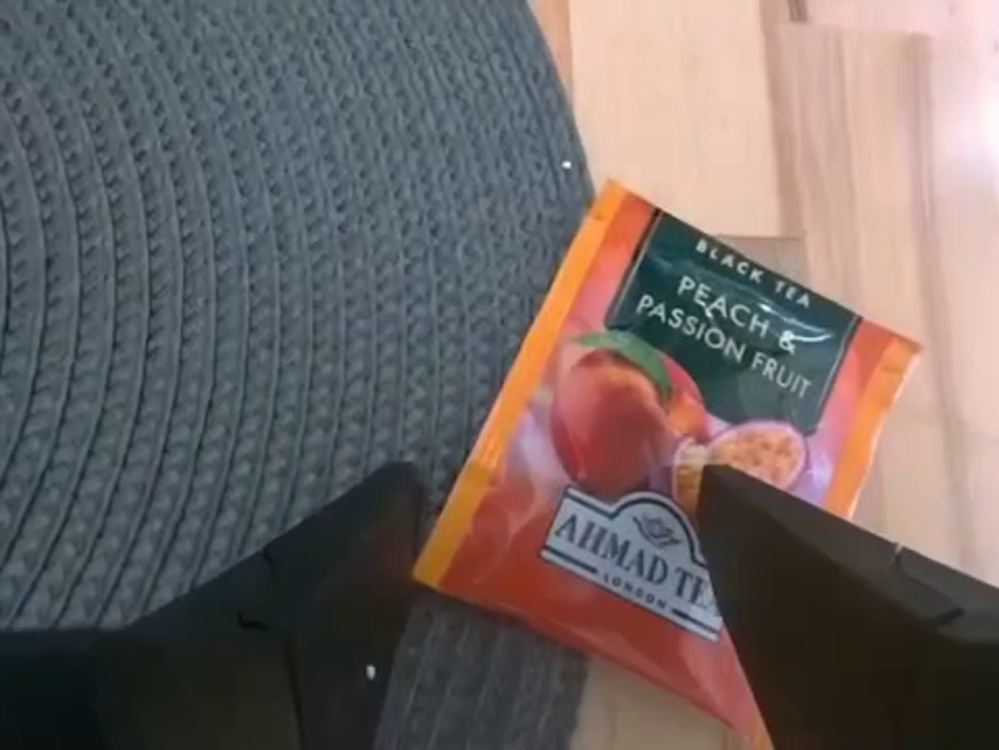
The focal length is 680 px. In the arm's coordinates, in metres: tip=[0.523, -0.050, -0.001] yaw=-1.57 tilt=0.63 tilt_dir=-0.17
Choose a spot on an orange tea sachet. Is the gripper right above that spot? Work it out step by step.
Orange tea sachet: pixel (681, 459)
Spot straight below the gripper: (562, 493)
Offset right in the image ~ 0.020 m
Offset up in the image ~ 0.006 m
Image right, in the arm's axes = (cos(yaw), sin(yaw)) = (cos(-1.57), sin(-1.57)) = (0.001, -1.000)
Image up, in the arm's axes = (-sin(yaw), cos(yaw)) = (1.000, 0.001)
Move = offset right * image right + offset up * image up = 0.020 * (0.001, -1.000) + 0.006 * (1.000, 0.001) = (0.006, -0.020) m
Target = tip + move = (0.523, -0.050) + (0.006, -0.020) = (0.529, -0.070) m
Distance to move = sqrt(0.006**2 + (-0.020)**2) = 0.021 m
Lined up (within 0.02 m)? 0.021 >= 0.02, so no
